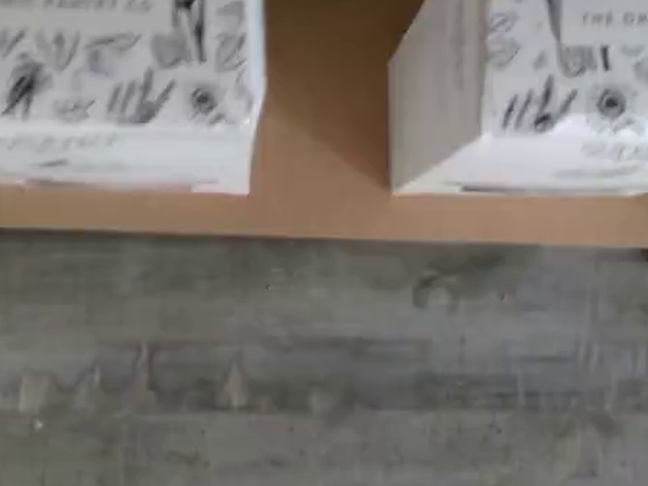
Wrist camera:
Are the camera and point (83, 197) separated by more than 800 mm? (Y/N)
N
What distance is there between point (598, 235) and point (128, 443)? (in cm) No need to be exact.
about 27 cm
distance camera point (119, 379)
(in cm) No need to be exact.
about 48 cm
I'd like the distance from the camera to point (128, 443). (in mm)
about 476 mm
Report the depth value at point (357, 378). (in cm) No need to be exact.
about 49 cm
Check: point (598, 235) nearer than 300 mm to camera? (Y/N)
N
